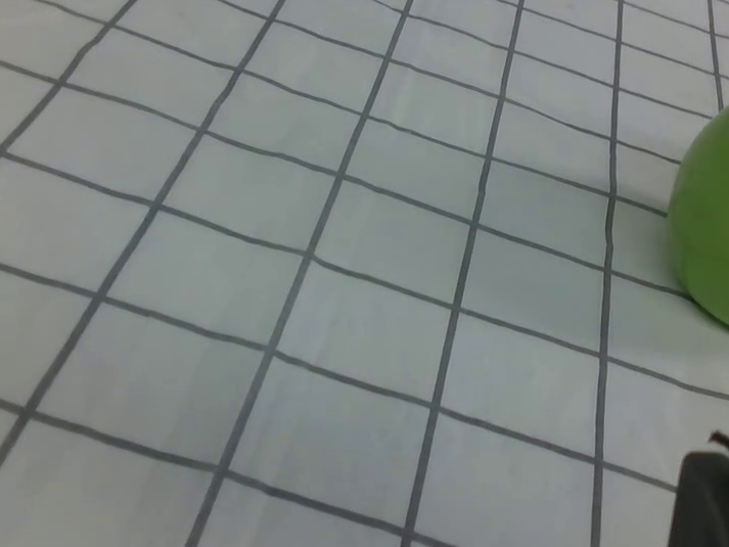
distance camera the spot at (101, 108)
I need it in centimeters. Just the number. 29.8
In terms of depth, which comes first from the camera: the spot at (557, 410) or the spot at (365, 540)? spot at (365, 540)
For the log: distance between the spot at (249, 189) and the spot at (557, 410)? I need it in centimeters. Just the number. 11.5
